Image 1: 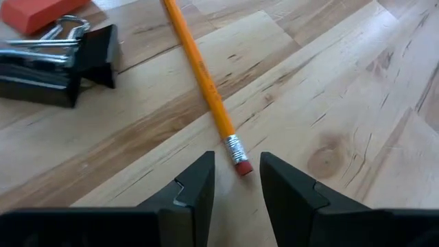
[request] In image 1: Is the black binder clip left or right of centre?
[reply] Left
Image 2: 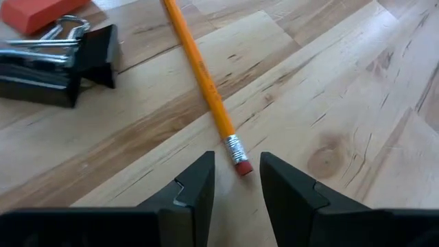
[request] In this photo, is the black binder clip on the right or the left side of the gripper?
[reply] Left
